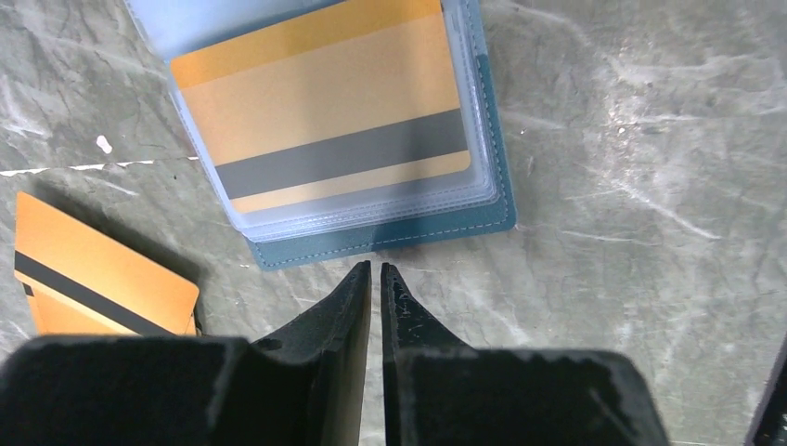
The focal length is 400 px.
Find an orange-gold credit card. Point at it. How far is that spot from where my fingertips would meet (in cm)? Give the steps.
Where the fingertips would meet: at (376, 272), depth ≈ 14.9 cm
Orange-gold credit card: at (320, 97), depth ≈ 12.3 cm
Forward = object depth - fingertip depth = 12.3 - 14.9 = -2.6 cm
Right of the fingertips ≈ -1.6 cm
Down from the fingertips ≈ -5.7 cm
Total distance = √(forward² + right² + down²) = √((-2.6)² + (-1.6)² + (-5.7)²) = 6.5 cm
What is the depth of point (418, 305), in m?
0.10
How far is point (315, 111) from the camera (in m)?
0.13
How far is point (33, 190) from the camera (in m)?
0.18
